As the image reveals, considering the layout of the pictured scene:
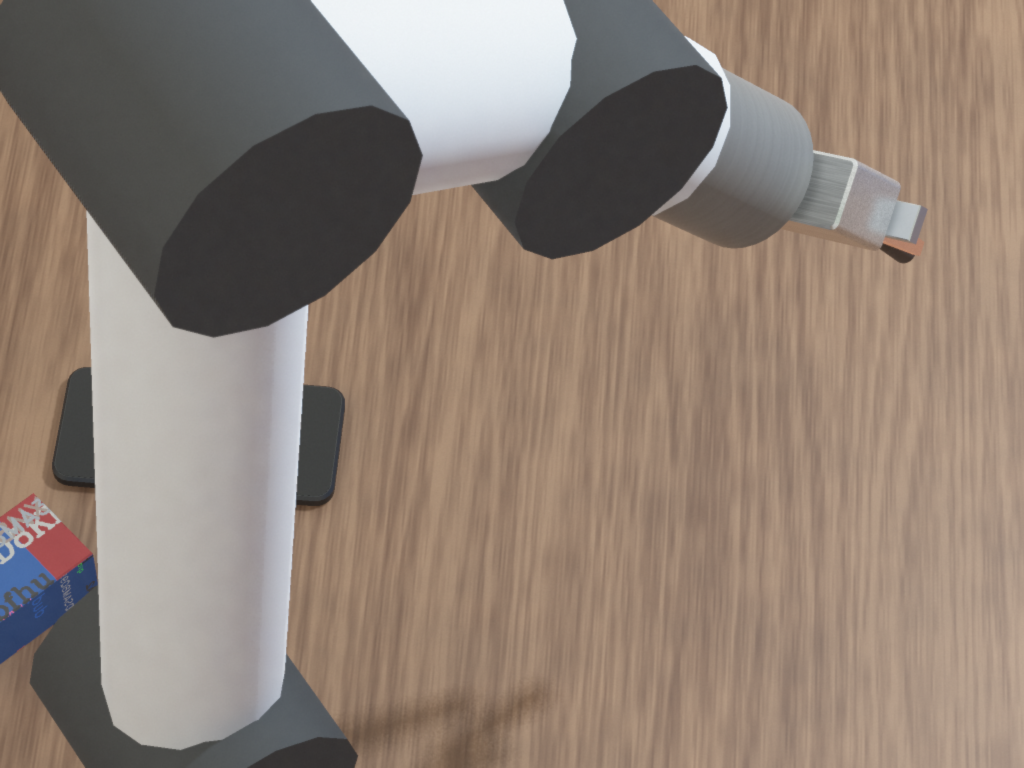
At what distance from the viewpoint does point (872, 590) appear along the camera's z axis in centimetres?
153.1

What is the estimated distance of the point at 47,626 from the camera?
1502mm

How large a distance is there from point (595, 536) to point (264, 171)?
665 mm

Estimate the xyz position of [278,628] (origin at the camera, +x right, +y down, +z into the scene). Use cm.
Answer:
(-9.0, 9.4, 118.1)

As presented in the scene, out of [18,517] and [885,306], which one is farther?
[885,306]

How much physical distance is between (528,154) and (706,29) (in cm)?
65.6

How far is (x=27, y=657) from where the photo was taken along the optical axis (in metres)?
1.496

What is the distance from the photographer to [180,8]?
3.012 ft

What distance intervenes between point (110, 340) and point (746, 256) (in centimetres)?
68.0

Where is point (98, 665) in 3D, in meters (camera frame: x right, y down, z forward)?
(-0.168, 0.114, 1.238)

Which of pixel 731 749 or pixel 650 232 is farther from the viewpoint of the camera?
pixel 650 232

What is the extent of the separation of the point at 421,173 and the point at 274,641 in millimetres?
240

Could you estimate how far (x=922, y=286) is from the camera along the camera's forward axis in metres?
1.635

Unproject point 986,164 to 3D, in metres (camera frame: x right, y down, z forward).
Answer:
(0.261, -0.121, 1.681)

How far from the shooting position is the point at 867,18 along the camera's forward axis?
5.695 feet

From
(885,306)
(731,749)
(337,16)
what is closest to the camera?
(337,16)

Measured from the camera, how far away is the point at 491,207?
1.137m

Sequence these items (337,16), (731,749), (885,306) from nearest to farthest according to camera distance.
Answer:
(337,16)
(731,749)
(885,306)

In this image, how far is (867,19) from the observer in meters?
1.735

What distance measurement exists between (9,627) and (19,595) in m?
0.017

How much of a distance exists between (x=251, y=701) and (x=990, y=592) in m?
0.476

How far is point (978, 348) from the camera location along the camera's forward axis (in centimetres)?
161.4
